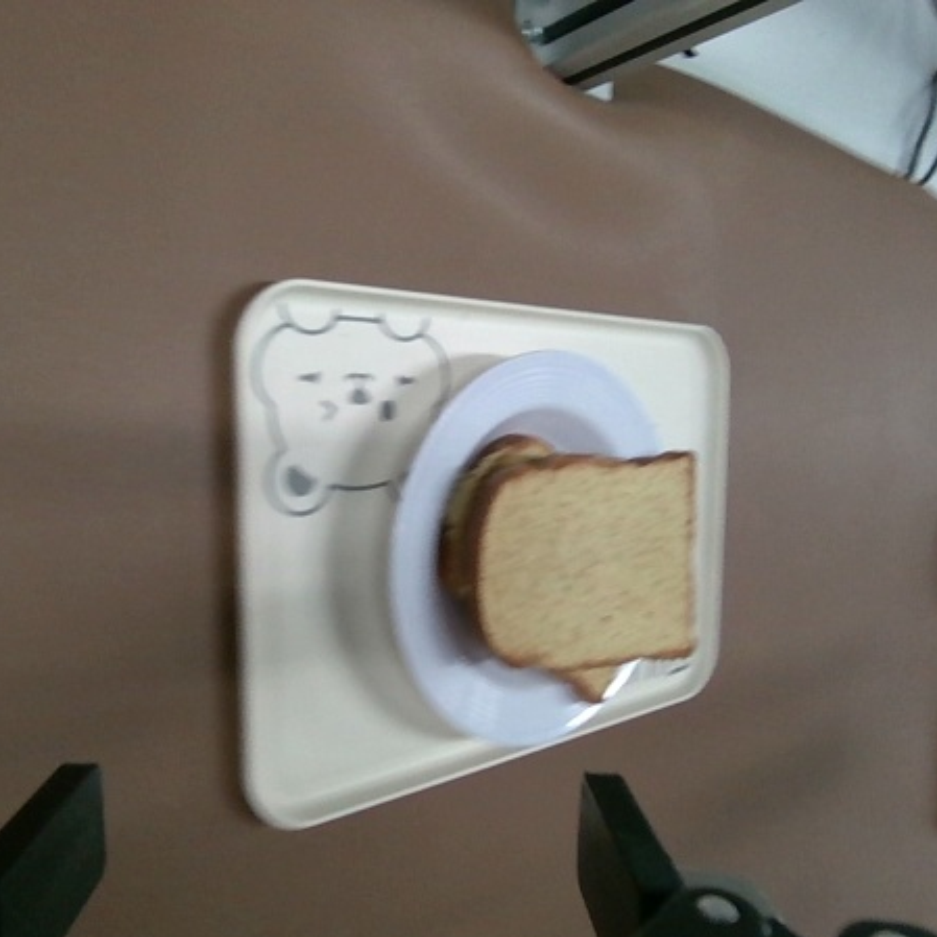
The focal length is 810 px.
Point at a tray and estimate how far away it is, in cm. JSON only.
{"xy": [349, 370], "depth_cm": 41.0}
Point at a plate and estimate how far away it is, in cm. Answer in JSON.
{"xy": [558, 397], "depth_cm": 47.3}
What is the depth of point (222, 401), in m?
0.371
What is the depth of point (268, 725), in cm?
39.7
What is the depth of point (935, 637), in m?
0.872
